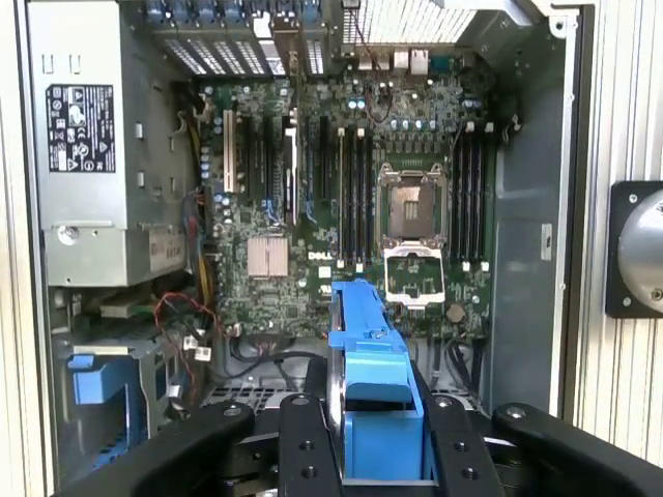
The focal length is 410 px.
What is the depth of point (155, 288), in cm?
42.8
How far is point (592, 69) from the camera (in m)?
0.296
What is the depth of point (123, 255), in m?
0.308
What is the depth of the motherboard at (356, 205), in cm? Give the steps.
True size: about 31.2 cm
Edges: (206, 211), (492, 200)
Apparent size = sqrt((492 - 206)^2 + (211 - 200)^2) = 286 px
Depth = focal length * true size / apparent size = 410 * 31.2 / 286 = 44.7 cm
